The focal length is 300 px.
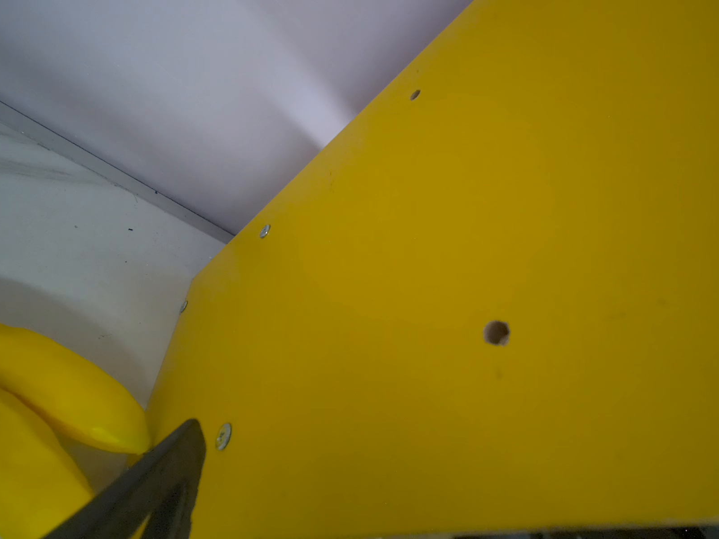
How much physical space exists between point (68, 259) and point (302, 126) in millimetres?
222

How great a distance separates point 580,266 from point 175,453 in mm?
108

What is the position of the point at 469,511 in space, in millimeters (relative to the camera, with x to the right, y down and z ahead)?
(23, 48, 65)

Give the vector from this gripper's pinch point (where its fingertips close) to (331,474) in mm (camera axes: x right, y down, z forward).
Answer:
(-9, 9, -3)

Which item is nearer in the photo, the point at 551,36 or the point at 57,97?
the point at 551,36

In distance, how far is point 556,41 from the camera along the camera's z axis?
10.2 centimetres

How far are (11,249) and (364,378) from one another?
0.931 feet

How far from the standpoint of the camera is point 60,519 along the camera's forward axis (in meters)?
0.141

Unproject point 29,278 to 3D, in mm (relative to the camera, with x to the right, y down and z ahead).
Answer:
(-239, 6, 220)

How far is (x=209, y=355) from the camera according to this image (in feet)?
0.646

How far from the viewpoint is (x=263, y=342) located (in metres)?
0.156

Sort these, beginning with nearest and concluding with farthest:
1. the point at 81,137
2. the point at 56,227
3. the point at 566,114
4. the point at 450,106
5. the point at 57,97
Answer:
the point at 566,114 → the point at 450,106 → the point at 56,227 → the point at 57,97 → the point at 81,137

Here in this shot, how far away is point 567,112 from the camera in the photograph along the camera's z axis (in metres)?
0.087

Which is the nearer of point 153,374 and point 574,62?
point 574,62

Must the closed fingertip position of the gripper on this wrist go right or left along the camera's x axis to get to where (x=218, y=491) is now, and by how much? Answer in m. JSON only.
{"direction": "left", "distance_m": 0.060}

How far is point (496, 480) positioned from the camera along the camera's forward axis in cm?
6.4

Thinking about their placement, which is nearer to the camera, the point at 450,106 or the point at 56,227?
the point at 450,106

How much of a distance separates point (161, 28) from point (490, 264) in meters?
0.305

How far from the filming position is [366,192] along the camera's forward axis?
14.7 cm

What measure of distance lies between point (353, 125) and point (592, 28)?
0.126m

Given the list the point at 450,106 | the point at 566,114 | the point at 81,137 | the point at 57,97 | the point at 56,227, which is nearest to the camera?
the point at 566,114

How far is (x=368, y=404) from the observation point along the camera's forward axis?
0.094 m

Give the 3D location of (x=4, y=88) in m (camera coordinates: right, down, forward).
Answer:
(-0.308, -0.147, 0.262)

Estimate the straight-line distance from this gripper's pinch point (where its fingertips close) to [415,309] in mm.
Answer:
41

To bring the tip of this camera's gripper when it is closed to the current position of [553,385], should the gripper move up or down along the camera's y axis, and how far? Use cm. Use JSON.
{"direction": "up", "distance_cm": 2.7}

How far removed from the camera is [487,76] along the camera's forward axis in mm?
119

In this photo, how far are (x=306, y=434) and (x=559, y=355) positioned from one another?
0.274 feet
